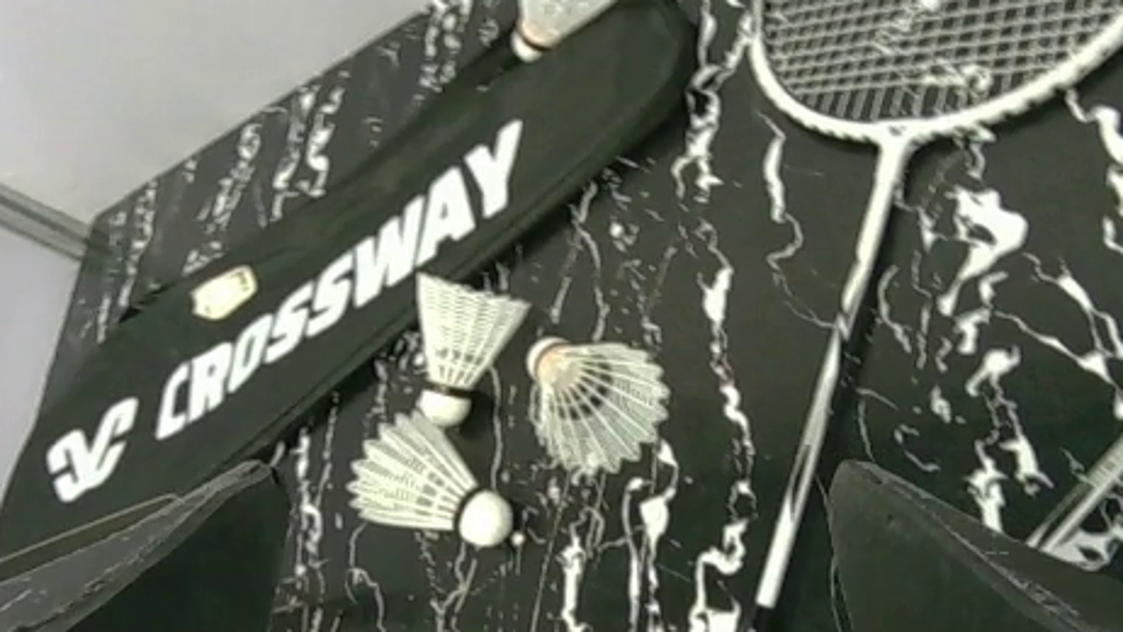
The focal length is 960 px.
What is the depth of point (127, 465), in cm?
73.0
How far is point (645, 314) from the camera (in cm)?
48.4
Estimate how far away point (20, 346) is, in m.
0.935
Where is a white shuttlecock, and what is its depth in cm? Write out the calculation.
Pixel: (412, 480)
Opposite edges: (397, 526), (465, 464)
Size in pixels = sqrt((465 - 397)**2 + (526 - 464)**2) = 92 px
True size ~ 4.9 cm
Distance from the camera = focal length * true size / size in pixels = 960 * 4.9 / 92 = 51.1 cm
